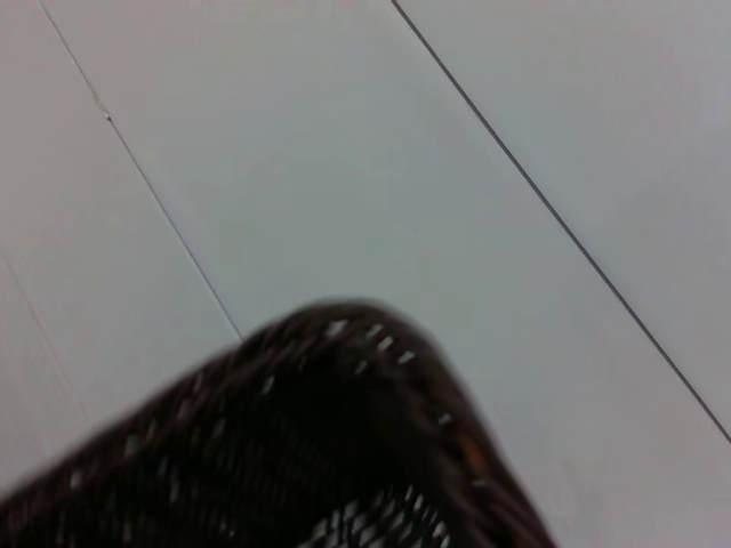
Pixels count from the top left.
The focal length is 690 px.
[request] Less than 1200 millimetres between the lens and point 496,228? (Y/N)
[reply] Y.
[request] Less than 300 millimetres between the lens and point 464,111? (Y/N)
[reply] N.
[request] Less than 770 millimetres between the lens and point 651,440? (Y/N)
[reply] Y.
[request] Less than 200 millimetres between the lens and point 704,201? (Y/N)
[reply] N.
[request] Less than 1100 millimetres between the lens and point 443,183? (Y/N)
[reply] Y.
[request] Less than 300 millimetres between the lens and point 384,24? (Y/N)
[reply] N.
